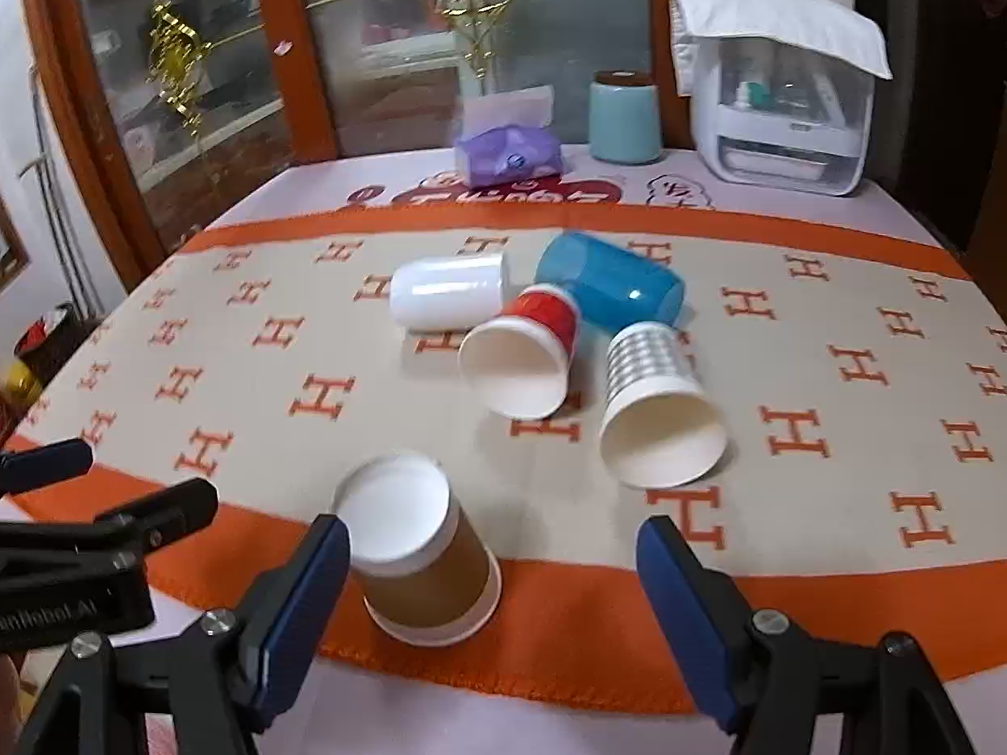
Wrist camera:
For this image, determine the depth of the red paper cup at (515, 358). around 31.1 centimetres
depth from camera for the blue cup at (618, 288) around 34.6 centimetres
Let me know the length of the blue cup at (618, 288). around 11.4 centimetres
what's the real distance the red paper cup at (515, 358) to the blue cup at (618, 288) around 10.0 centimetres
